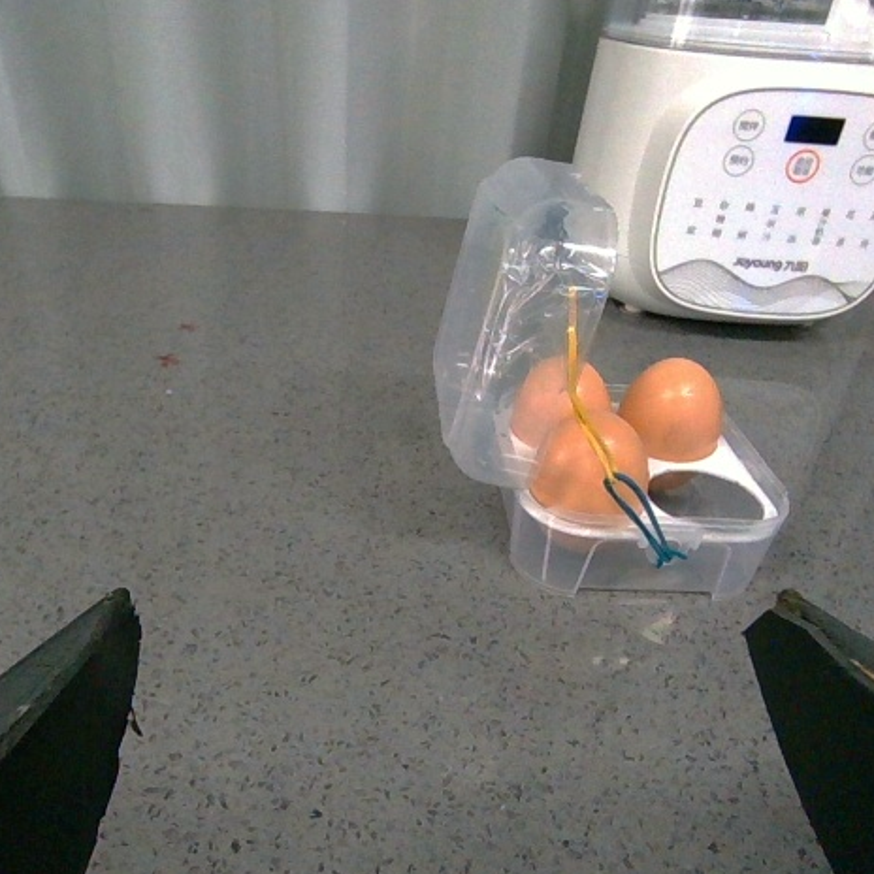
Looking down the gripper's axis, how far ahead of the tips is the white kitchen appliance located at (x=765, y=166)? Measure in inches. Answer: 14.9
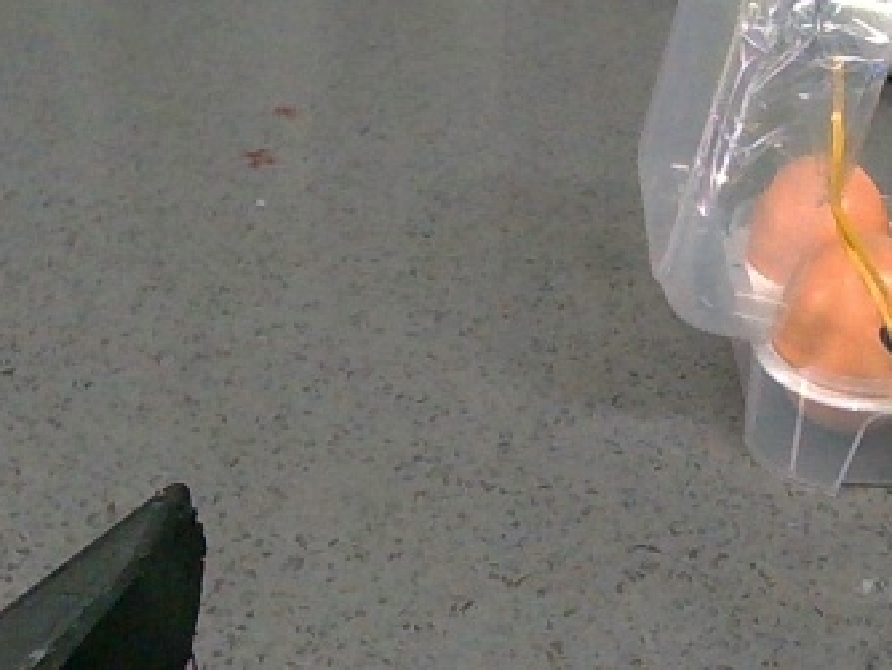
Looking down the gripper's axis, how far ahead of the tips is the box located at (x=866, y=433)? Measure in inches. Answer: 5.2
